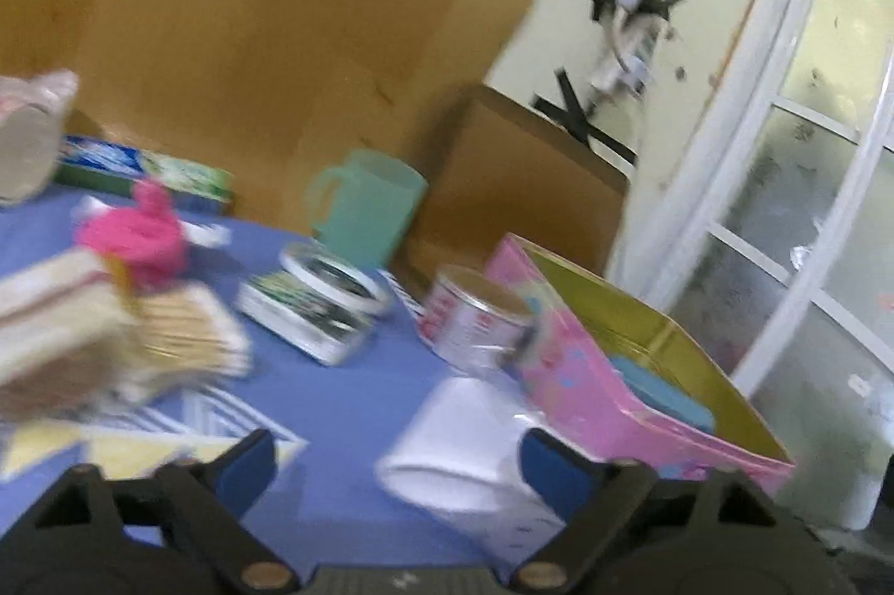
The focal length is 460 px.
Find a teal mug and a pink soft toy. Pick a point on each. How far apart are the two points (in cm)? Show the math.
Teal mug: pixel (367, 203), depth ≈ 41.9 cm
Pink soft toy: pixel (137, 235), depth ≈ 20.6 cm
Offset in the image plane ≈ 12.1 cm
Depth offset = 41.9 − 20.6 = 21.3 cm
Straight-line distance = √(offset in the image plane² + depth offset²) = √(12.1² + 21.3²) = 24.5 cm
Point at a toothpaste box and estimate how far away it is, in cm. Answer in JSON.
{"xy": [148, 168], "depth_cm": 35.2}
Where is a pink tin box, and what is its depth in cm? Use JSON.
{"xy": [631, 398], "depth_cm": 25.0}
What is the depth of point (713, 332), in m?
0.622
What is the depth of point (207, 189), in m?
0.382
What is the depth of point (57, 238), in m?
0.243
